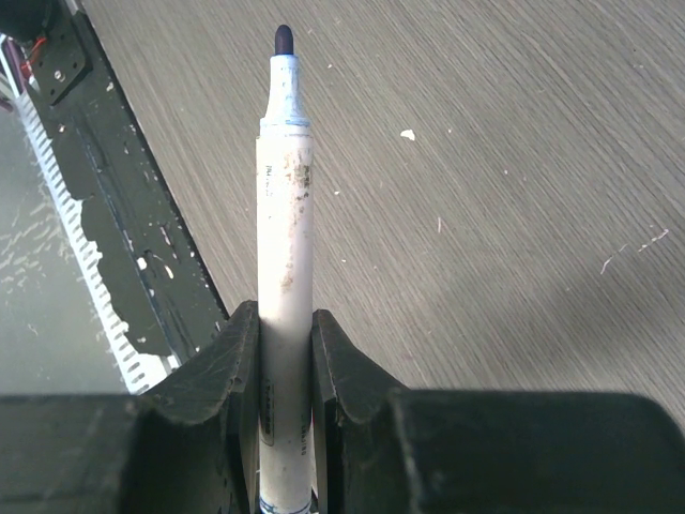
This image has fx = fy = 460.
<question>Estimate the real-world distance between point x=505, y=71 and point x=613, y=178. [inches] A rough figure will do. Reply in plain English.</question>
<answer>Taking depth into account, point x=505, y=71 and point x=613, y=178 are 4 inches apart.</answer>
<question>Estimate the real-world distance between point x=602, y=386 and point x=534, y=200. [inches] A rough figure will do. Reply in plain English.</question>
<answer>Taking depth into account, point x=602, y=386 and point x=534, y=200 are 4 inches apart.</answer>
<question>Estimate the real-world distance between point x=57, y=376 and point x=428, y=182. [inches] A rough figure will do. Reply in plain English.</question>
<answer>Taking depth into account, point x=57, y=376 and point x=428, y=182 are 16 inches apart.</answer>
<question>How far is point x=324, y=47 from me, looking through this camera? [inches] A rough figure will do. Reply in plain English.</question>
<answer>Seen from the camera, point x=324, y=47 lies at a depth of 14 inches.</answer>
